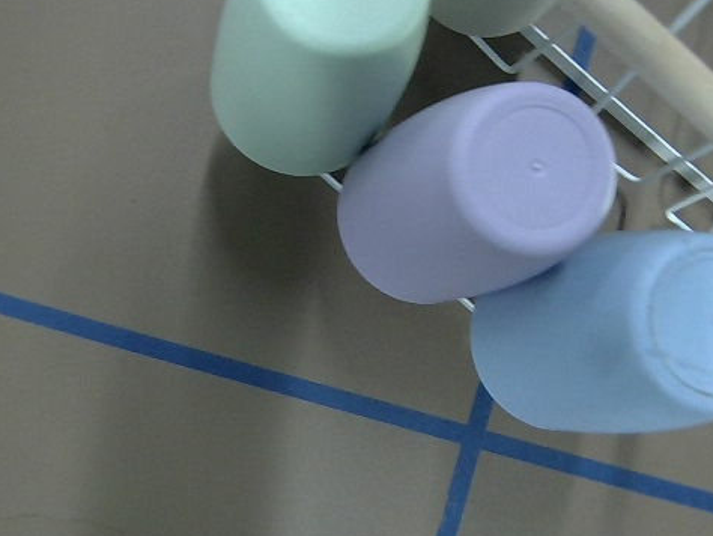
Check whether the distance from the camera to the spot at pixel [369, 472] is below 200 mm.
no
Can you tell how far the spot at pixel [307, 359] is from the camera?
355 mm
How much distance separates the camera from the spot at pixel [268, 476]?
353 mm
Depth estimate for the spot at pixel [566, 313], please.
223 mm
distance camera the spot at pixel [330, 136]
253 mm
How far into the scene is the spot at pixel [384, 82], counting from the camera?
234 mm
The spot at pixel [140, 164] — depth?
357 mm
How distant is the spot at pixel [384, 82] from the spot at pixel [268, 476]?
212 mm
